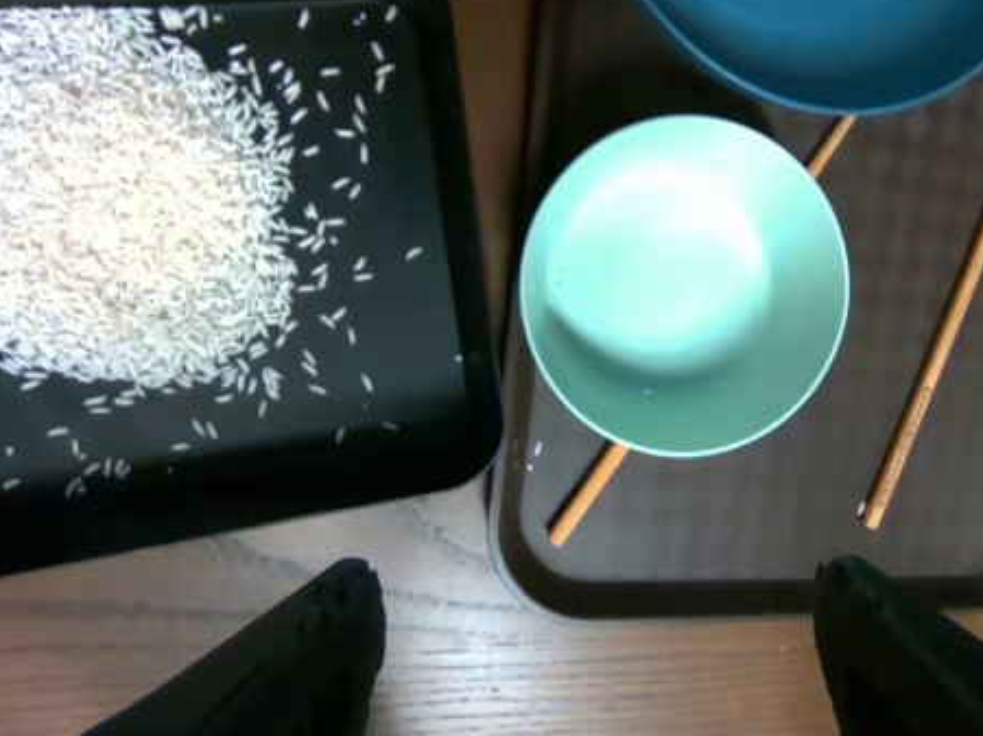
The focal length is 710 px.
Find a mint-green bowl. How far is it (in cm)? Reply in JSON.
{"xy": [687, 265], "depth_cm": 29.4}
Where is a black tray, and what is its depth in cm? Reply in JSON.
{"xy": [269, 475], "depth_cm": 26.9}
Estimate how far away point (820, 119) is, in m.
0.307
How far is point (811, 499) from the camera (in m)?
0.335
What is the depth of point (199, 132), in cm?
24.3
